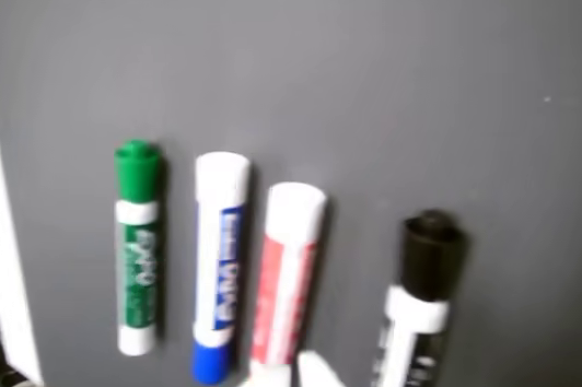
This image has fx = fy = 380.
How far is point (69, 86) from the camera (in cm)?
20.1
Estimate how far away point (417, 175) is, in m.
0.127
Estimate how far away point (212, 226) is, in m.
0.155
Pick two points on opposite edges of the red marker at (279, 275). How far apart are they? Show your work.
Physical size ≈ 1.9 cm
Endpoints: (262, 274), (309, 279)
Size in pixels = √((309 - 262)² + (279 - 274)²) = 47 px
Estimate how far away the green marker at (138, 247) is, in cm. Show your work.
Physical size ≈ 2.0 cm
Endpoints: (116, 247), (156, 247)
Size in pixels = 156 - 116 = 40 px
Distance from the camera = focal length × physical size / size in pixels = 380 × 2.0 / 40 = 19.0 cm
